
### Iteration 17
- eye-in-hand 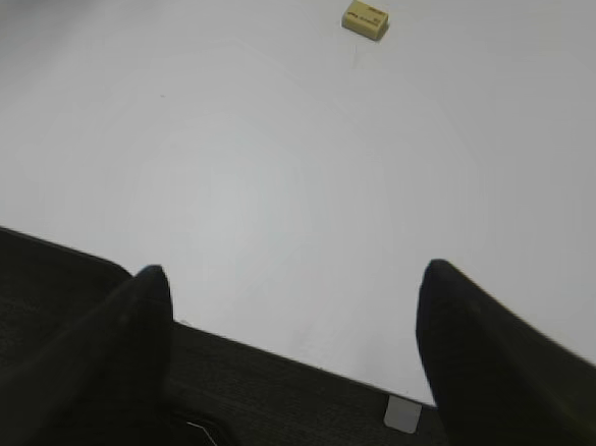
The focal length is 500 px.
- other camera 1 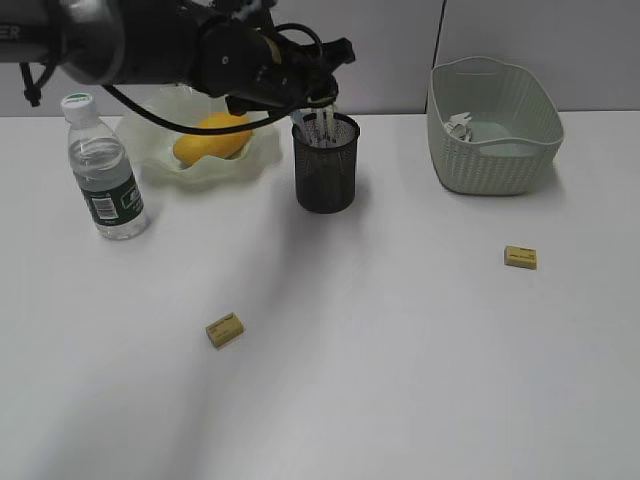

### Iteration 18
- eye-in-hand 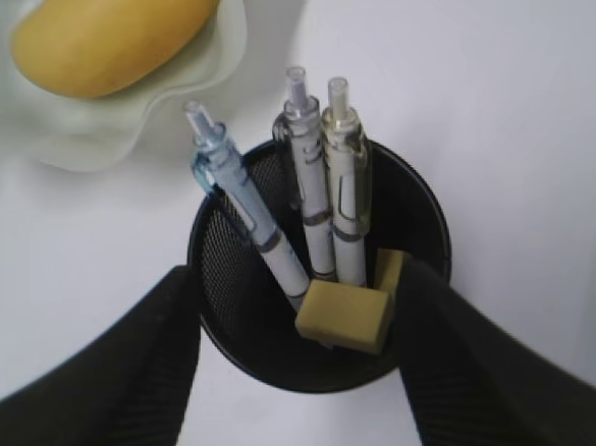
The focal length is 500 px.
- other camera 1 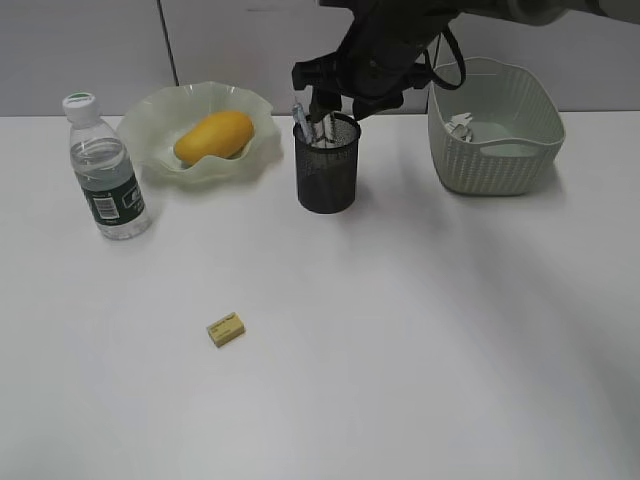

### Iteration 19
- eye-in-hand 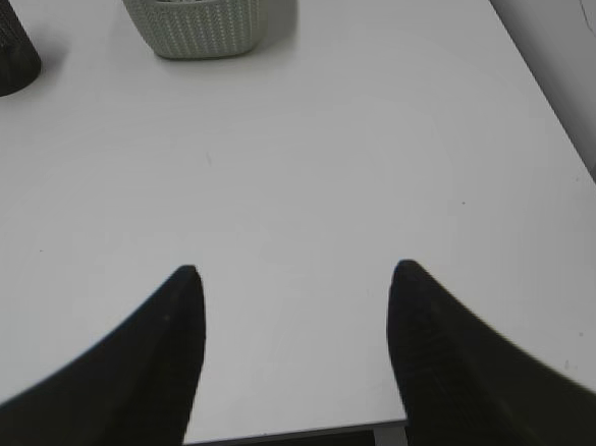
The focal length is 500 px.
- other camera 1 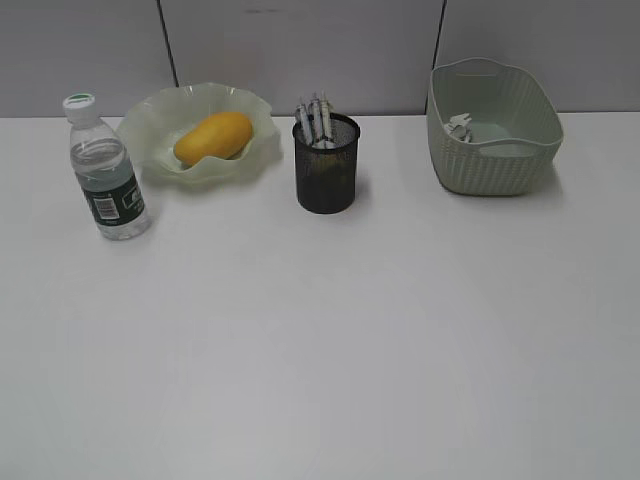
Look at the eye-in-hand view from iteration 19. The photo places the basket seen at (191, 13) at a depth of 46.6 centimetres.
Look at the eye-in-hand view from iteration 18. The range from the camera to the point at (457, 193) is 24.0 centimetres.
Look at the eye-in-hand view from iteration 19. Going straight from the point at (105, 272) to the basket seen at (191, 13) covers 25.3 centimetres.
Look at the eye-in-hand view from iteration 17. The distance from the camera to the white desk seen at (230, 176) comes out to 34.8 centimetres.
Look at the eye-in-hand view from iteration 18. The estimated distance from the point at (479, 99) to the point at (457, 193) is 4.9 centimetres.
